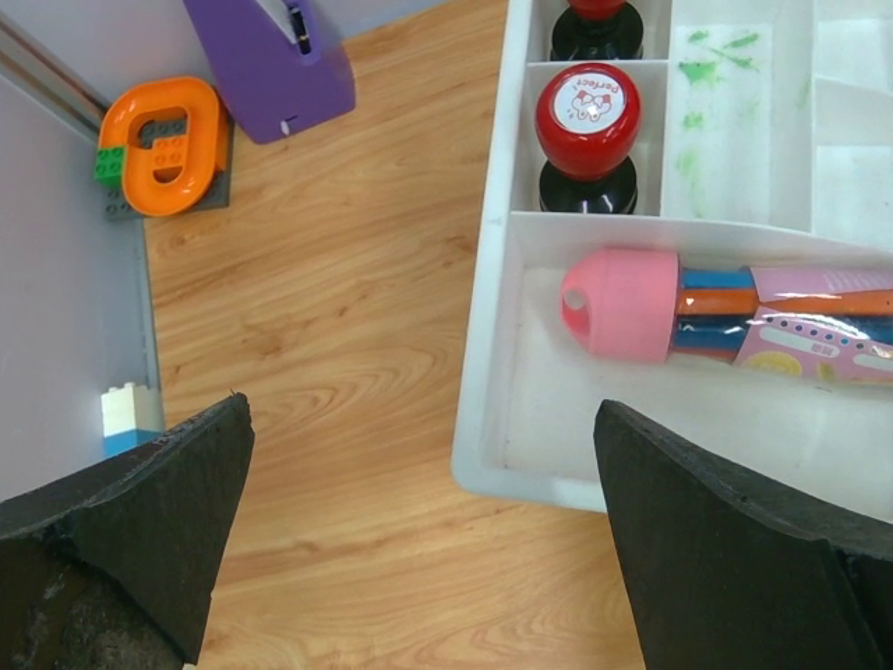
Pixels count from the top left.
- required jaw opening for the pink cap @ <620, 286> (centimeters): 4.1
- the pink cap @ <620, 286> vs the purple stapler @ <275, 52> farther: purple stapler
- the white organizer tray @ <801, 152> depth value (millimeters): 222
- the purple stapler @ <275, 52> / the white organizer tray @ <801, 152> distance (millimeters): 398
